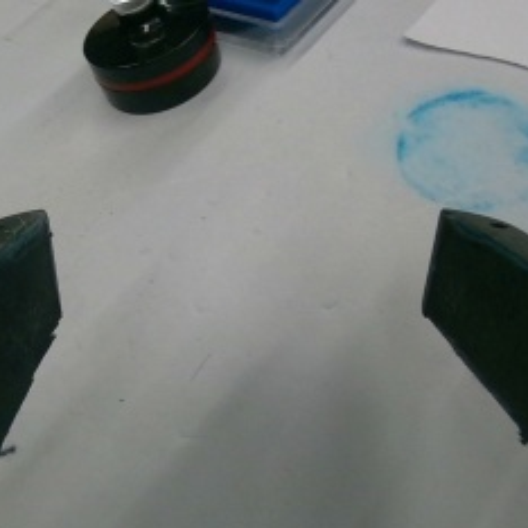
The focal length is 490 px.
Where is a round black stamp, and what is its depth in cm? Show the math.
Location: (150, 59)
Opposite edges: (86, 57), (220, 57)
Size in the image = 220 − 86 = 134 px
Real size ≈ 5.2 cm
Distance = focal length × real size ÷ size in the image = 490 × 5.2 ÷ 134 = 19.0 cm
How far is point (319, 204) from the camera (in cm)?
15.2
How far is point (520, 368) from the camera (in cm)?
7.8
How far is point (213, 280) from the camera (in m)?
0.15
